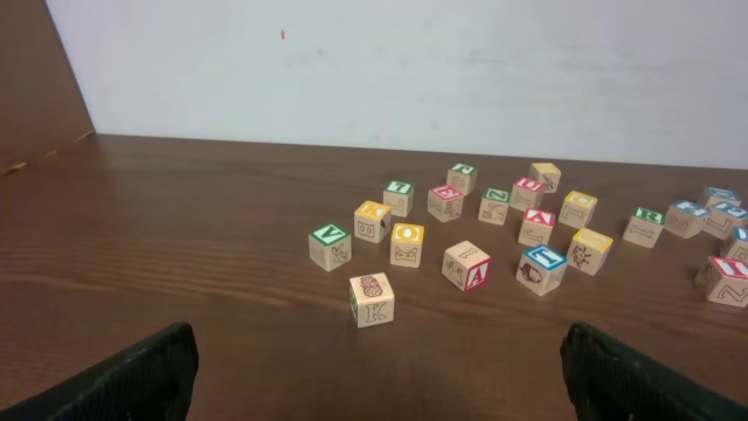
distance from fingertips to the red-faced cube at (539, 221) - 0.341 m.
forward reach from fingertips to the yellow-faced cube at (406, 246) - 0.238 m.
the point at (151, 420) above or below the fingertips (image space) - Below.
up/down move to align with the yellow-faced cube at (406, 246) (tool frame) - Down: 0.115 m.
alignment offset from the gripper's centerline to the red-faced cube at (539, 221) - Right: 0.167 m, then down: 0.109 m.
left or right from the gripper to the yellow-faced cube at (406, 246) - Right.
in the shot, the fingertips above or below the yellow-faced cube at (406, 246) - Below.
